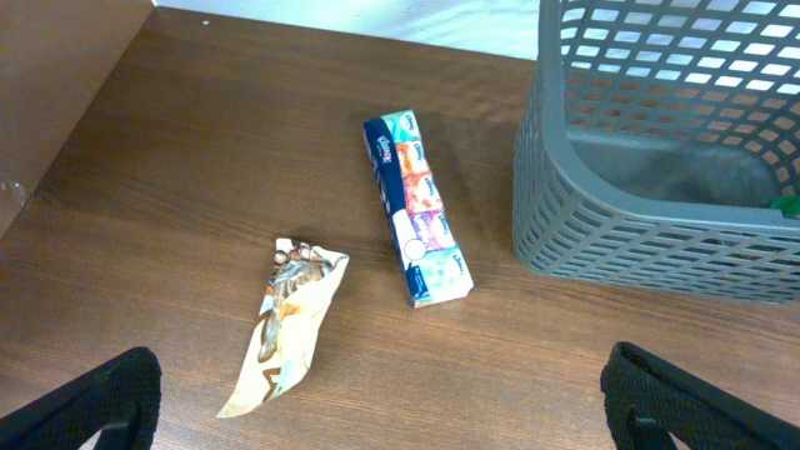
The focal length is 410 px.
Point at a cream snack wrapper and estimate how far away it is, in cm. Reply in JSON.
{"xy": [309, 268], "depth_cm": 47.9}
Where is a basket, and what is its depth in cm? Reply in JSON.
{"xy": [656, 151], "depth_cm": 58.8}
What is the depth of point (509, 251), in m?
0.550
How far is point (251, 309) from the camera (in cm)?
51.3
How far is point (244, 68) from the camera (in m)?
0.682
